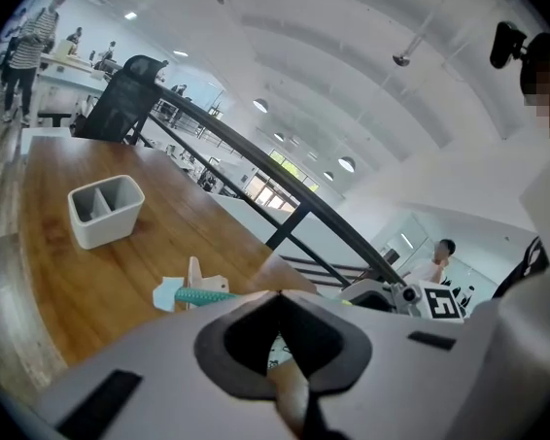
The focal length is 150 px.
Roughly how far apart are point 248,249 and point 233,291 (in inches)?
7.45

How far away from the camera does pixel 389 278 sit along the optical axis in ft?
1.928

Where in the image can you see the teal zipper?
[198,294]

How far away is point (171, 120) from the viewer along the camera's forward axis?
3.378 meters

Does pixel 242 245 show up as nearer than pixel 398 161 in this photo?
Yes

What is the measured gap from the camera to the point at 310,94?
11.462 feet

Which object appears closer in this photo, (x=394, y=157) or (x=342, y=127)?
(x=394, y=157)

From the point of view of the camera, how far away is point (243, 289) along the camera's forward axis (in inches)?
13.28

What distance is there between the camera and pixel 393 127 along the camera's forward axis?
2.606 metres

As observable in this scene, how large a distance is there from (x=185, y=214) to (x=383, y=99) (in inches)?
158.66

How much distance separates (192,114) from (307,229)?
5.823 ft

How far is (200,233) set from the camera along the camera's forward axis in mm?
388

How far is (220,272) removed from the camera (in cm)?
33.2

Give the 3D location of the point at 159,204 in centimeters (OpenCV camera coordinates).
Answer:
(-32.5, -4.4, 35.1)

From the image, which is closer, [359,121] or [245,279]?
[245,279]

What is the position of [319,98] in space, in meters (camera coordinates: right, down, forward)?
(1.288, -3.557, 3.446)

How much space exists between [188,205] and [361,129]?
4851 mm

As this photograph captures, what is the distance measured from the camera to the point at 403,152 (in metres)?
2.938
